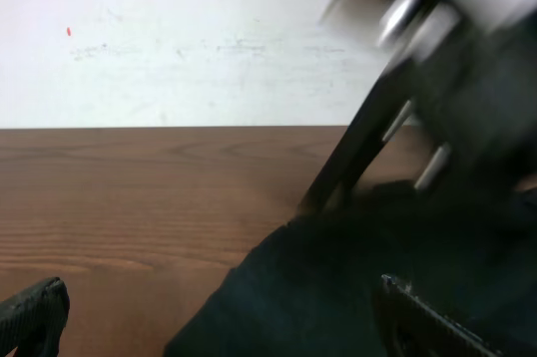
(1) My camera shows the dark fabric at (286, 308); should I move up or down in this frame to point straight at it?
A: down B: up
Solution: A: down
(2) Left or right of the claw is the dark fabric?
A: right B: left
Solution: A: right
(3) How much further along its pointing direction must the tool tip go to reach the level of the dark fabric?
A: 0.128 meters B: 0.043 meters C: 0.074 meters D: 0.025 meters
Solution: A: 0.128 meters
